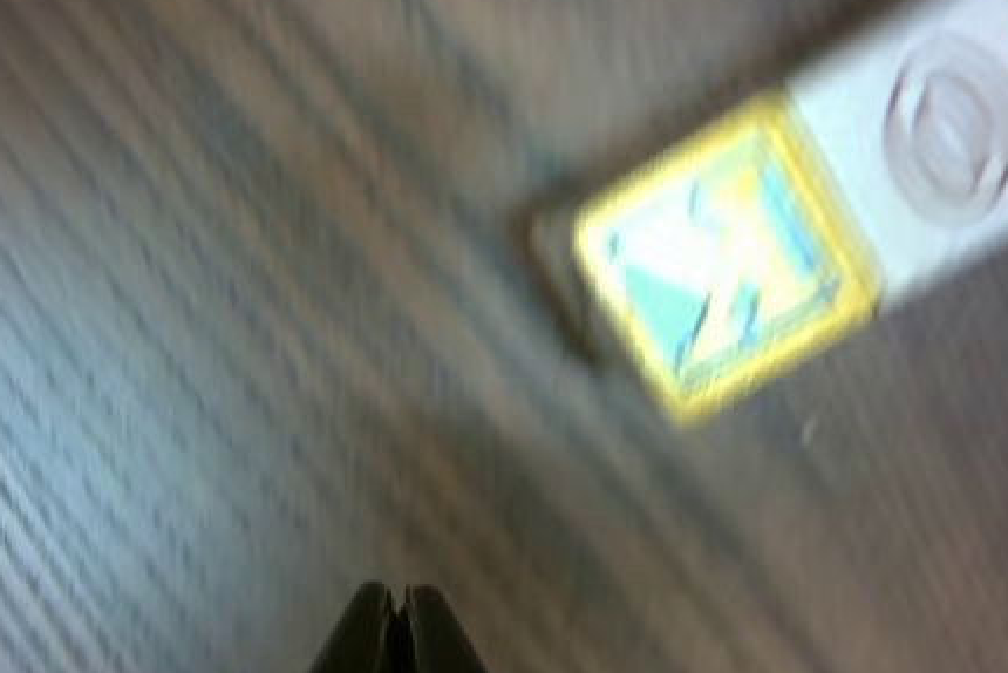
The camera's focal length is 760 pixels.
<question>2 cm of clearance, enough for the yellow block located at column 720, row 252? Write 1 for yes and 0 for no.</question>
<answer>0</answer>
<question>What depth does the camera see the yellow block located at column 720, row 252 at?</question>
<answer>0.094 m.</answer>
